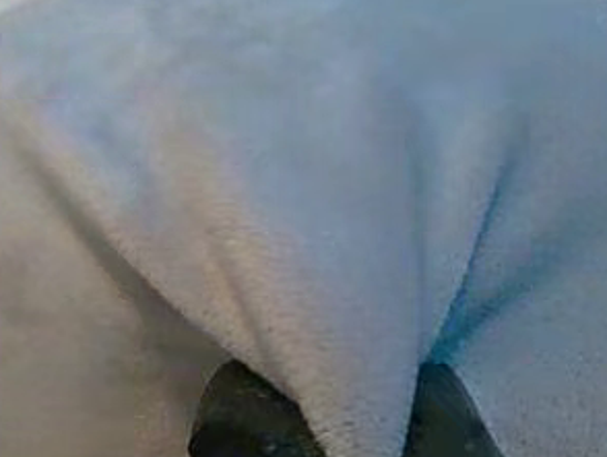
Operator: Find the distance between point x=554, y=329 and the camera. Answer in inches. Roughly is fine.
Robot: It's about 4in away.
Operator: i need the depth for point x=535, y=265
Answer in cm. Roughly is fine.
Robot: Maybe 12cm.
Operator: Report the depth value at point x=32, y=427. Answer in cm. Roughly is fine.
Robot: 14cm.
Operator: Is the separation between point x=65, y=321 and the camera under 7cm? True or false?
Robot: false
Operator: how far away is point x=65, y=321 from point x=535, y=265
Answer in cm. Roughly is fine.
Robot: My estimate is 7cm.
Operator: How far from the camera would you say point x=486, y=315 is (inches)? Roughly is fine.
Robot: 4in, roughly.
